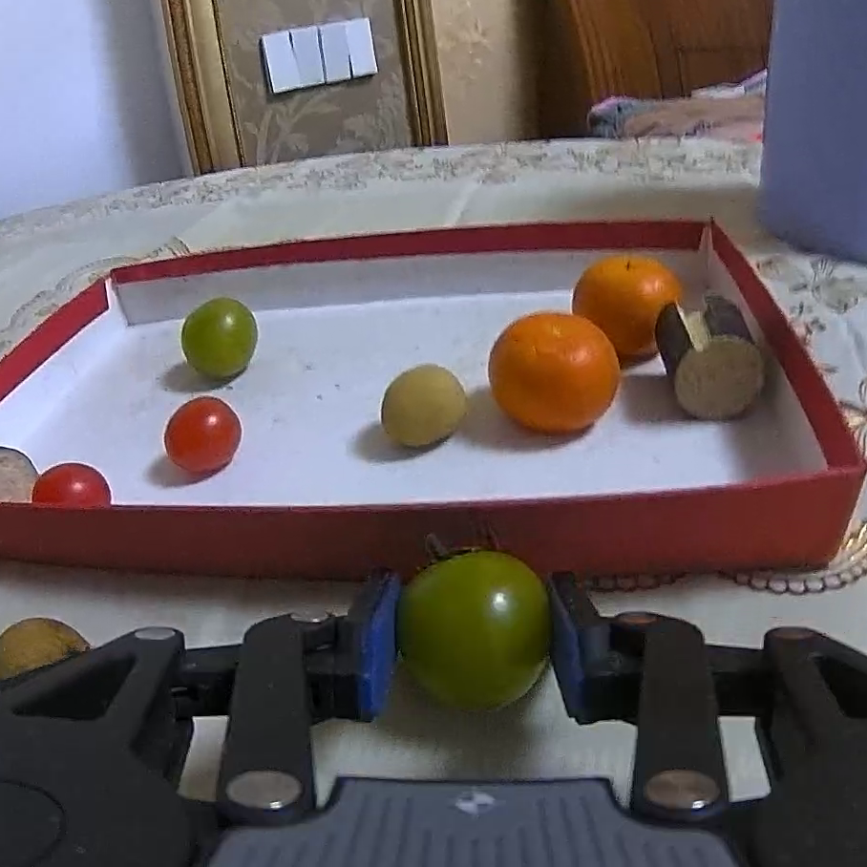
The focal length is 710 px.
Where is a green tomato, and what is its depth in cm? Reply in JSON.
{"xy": [474, 641], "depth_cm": 12.3}
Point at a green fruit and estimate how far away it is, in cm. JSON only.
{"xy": [220, 336], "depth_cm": 28.5}
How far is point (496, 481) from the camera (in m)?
0.222
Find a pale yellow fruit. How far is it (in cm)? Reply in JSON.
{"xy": [424, 406], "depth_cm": 23.1}
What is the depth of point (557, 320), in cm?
23.5
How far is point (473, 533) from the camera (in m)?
0.173
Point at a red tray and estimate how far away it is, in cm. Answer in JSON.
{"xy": [376, 537], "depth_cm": 17.6}
